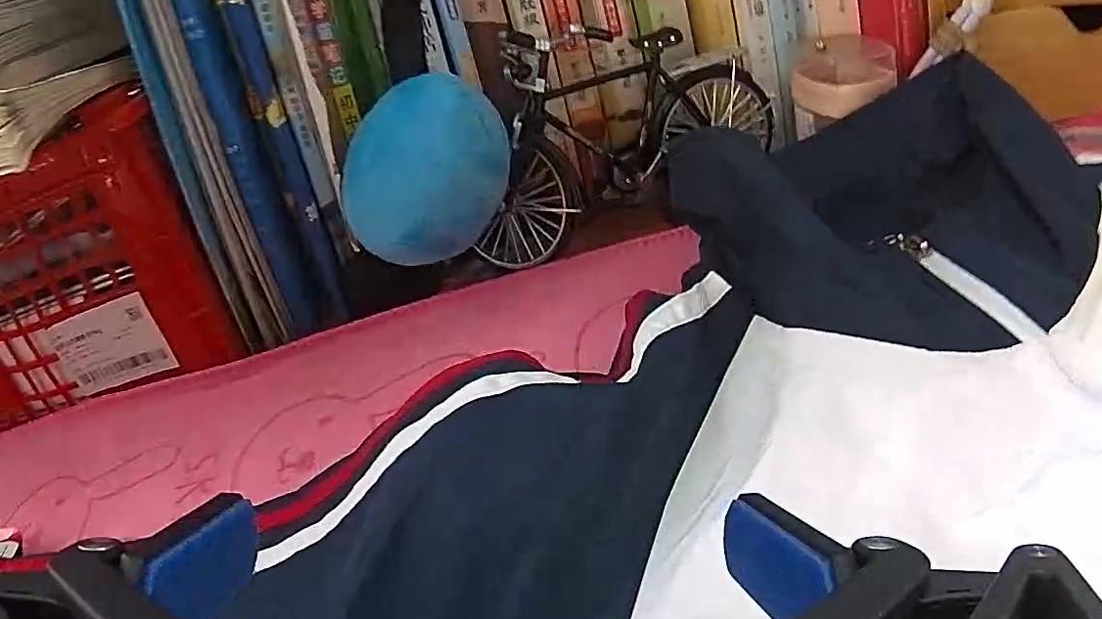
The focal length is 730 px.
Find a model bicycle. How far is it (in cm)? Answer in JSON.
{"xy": [696, 96], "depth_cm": 32.3}
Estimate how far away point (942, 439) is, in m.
0.172
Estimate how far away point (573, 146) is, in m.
0.329
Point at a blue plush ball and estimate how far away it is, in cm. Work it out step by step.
Location: (425, 179)
Edge pixels: (382, 259), (469, 85)
Size in the image = √((469 − 382)² + (259 − 85)²) = 195 px
Physical size ≈ 7.6 cm
Distance = focal length × physical size / size in the image = 730 × 7.6 / 195 = 28.5 cm
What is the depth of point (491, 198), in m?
0.291
